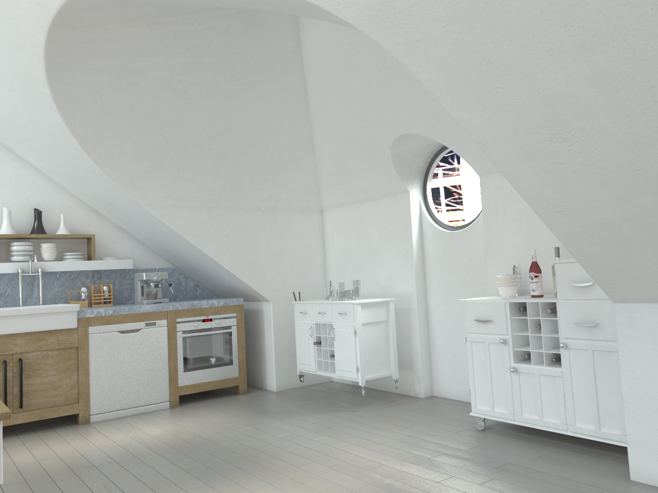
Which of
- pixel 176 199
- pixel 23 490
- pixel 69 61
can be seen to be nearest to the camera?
pixel 23 490

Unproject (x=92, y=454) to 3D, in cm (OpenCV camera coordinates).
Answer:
(-164, 156, 394)

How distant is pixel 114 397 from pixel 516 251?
362cm

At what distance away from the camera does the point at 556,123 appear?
2.16 m

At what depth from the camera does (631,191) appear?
89.8 inches

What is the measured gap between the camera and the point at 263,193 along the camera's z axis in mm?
5763

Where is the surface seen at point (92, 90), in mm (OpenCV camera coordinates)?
(-1711, -1007, 4116)

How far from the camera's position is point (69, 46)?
11.7ft

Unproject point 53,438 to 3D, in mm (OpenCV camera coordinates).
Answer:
(-2134, 1624, 4413)

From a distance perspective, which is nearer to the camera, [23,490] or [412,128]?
[23,490]

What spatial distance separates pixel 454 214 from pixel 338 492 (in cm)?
3963

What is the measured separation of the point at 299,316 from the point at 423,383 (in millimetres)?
1327

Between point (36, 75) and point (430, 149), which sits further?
point (430, 149)

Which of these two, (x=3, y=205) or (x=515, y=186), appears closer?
(x=515, y=186)

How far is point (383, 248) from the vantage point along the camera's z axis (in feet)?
18.2

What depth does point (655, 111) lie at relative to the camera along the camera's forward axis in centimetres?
192

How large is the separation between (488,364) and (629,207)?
1859 mm

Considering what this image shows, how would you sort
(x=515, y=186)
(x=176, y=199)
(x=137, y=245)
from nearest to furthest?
(x=515, y=186), (x=176, y=199), (x=137, y=245)

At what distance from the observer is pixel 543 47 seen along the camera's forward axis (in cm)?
191

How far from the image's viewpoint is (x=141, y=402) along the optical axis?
16.9 feet

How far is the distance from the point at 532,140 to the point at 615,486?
1851 millimetres

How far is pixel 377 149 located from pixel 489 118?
275 centimetres

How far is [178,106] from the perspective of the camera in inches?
180
